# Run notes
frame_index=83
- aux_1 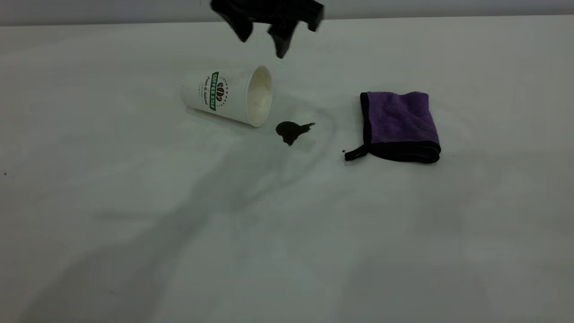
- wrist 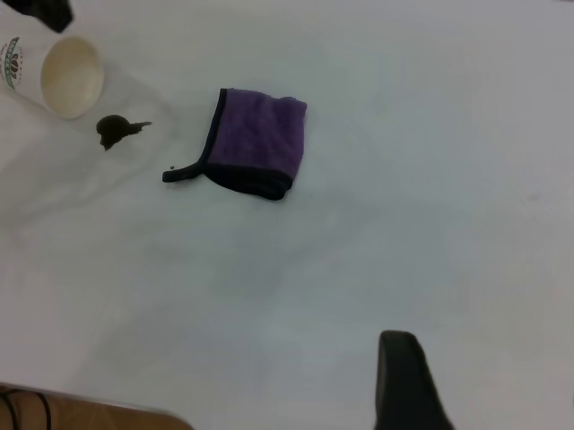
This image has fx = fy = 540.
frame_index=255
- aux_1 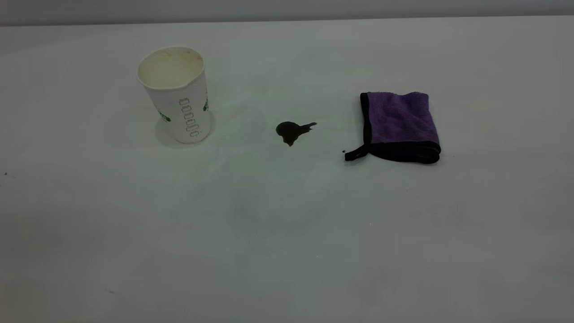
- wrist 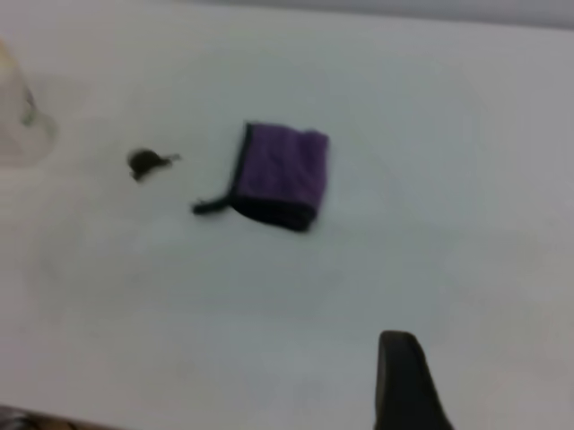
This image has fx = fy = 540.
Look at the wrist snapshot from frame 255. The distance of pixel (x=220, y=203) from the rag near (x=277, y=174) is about 6.9 centimetres.
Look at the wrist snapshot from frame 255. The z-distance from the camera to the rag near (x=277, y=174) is 58.6 centimetres.
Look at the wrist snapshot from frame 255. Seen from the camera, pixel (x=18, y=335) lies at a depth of 53.0 centimetres.
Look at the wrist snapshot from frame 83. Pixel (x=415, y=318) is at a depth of 49.3 centimetres.
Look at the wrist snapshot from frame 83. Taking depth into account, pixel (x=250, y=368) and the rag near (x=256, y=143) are 23.1 centimetres apart.
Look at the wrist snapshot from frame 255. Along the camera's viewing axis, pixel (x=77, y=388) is 50.0 centimetres out.
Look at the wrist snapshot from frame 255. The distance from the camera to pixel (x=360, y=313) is 51.7 centimetres.
